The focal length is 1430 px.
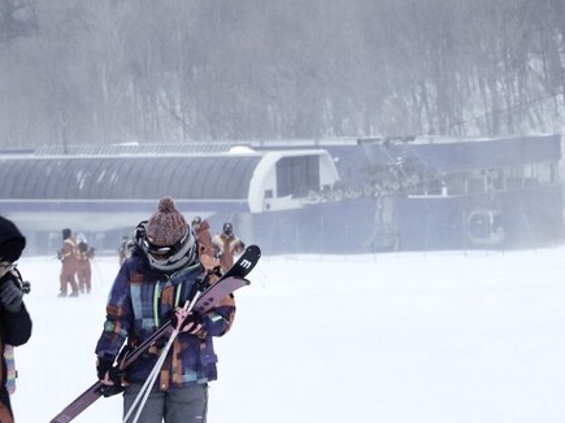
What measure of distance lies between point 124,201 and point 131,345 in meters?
44.3

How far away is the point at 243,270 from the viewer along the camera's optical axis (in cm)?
733

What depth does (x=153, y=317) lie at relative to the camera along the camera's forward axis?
7.39 m

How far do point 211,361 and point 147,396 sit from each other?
36 cm

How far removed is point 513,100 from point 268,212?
74.3ft

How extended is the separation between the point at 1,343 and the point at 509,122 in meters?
60.9

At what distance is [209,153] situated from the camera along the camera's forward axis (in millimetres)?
52909

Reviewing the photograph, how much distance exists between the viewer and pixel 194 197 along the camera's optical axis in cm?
4951

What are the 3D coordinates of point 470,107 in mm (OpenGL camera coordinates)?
(9207, 5106, -69560)

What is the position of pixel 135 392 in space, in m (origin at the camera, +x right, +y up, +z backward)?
(-0.75, -0.93, -7.49)

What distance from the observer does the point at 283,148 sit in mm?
55155

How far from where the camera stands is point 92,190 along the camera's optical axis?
52.9 meters

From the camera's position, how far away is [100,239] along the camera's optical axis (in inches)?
2036

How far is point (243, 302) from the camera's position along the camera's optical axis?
78.2 feet

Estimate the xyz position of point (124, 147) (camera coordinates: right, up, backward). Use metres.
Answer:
(-6.59, 2.70, -60.51)

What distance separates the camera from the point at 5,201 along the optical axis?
5456 cm

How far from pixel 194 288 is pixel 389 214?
41.5 metres
